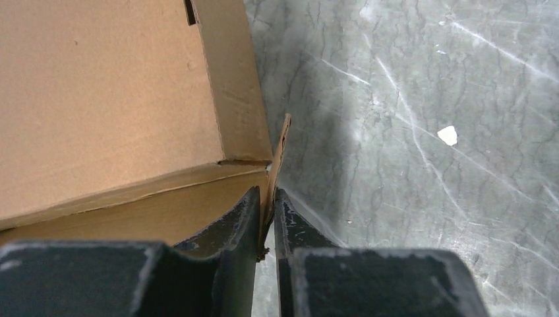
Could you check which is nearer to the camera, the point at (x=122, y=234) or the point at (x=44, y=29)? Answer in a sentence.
The point at (x=44, y=29) is the nearer one.
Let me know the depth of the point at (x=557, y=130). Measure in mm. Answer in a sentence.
Its depth is about 133 millimeters.
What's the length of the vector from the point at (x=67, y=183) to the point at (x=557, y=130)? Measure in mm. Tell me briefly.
Just about 241 millimeters.
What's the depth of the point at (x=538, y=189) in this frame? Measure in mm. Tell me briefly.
Depth: 135 millimeters.
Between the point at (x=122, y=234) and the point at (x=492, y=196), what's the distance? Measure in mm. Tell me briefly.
Estimated: 216 millimeters.
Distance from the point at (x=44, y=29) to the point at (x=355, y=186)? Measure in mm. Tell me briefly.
Somewhere around 189 millimeters.
